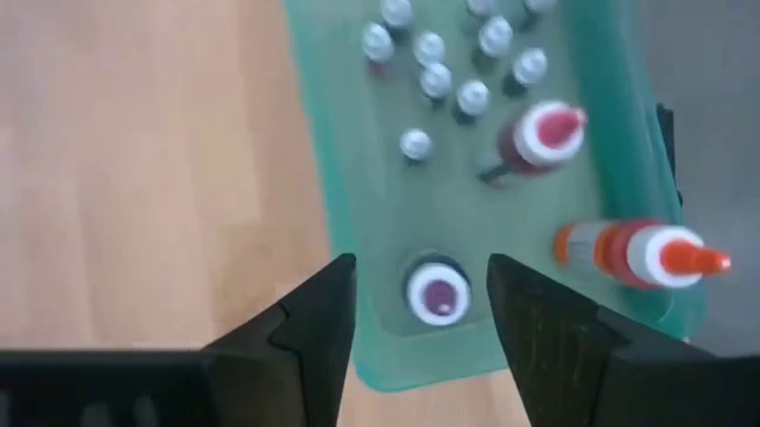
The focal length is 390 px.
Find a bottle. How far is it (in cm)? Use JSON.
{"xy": [645, 253], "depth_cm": 17.0}
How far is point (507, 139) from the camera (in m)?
0.19
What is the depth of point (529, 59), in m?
0.23
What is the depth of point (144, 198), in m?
0.28
